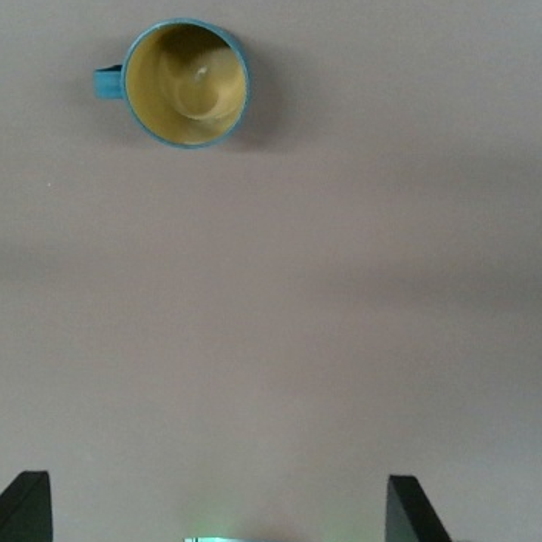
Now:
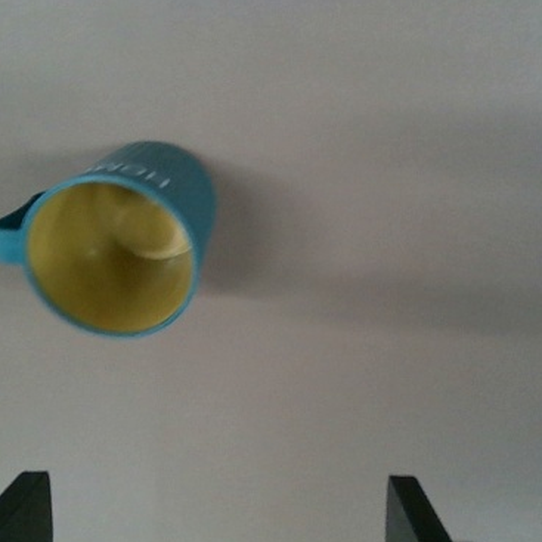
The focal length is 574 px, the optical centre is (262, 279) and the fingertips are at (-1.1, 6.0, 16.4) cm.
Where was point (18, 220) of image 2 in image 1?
[113, 68]
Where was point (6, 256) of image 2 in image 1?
[108, 91]
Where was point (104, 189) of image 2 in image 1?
[165, 54]
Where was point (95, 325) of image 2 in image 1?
[170, 140]
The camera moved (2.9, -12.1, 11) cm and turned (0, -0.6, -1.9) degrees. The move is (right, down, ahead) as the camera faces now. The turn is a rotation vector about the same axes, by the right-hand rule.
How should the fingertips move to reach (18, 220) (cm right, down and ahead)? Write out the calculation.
Same point in image 1: (113, 68)
Lens distortion: small
Without the rotation = (113, 68) rotated by (0, 0.6, 1.9) degrees = (126, 64)
Disparity in y = 64 - 220 = -156 px
Pixels from centre = 64 - 279 = -215 px
Depth = (focal length * move down - pixels from centre * move ahead) / disparity = (574 * (-12.1) - (-215) * 11) / (-156) = (-6945.4 - (-2365)) / (-156) = -4580.4 / (-156) = 29.4 cm
Right of the camera = (x - centre x) * depth / focal length = (18 - 262) * 29.4 / 574 = -12.5 cm
Down from the camera = (y - centre y) * depth / focal length = (220 - 279) * 29.4 / 574 = -3.0 cm
From the fingertips = (right, down, depth) - fingertips = (-12.5, -3.0, 29.4) - (-1.1, 6.0, 16.4) = (-11.4, -9.0, 13.0) cm
Between the fingers? no
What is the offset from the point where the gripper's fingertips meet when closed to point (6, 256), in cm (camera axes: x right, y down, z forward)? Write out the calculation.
Same point in image 1: (108, 91)
Lens distortion: small
Without the rotation = (108, 91) rotated by (0, 0.6, 1.9) degrees = (121, 87)
Disparity in y = 87 - 256 = -169 px
Pixels from centre = 87 - 279 = -192 px
Depth = (focal length * move down - pixels from centre * move ahead) / disparity = (574 * (-12.1) - (-192) * 11) / (-169) = (-6945.4 - (-2112)) / (-169) = -4833.4 / (-169) = 28.6 cm
Right of the camera = (x - centre x) * depth / focal length = (6 - 262) * 28.6 / 574 = -12.8 cm
Down from the camera = (y - centre y) * depth / focal length = (256 - 279) * 28.6 / 574 = -1.1 cm
From the fingertips = (right, down, depth) - fingertips = (-12.8, -1.1, 28.6) - (-1.1, 6.0, 16.4) = (-11.7, -7.1, 12.2) cm
Between the fingers? no
